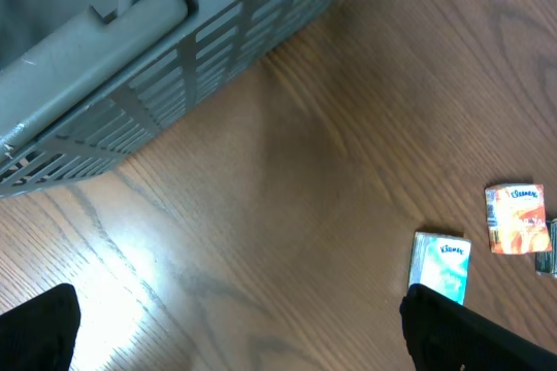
To center on the snack bag at (516, 200), the arm must translate right.
To center on the pale green packet, the arm must translate right.
